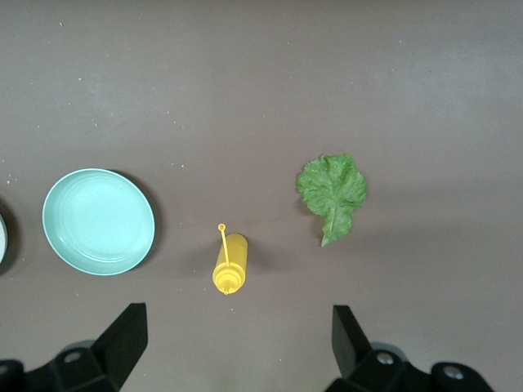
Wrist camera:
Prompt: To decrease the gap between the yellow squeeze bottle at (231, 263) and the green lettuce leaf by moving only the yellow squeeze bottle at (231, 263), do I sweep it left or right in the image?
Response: right

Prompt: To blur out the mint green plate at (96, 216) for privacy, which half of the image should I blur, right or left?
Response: left

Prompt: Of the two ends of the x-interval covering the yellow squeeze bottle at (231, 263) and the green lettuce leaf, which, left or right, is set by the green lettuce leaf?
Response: right

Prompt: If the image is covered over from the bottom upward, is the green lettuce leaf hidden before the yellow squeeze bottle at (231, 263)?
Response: no

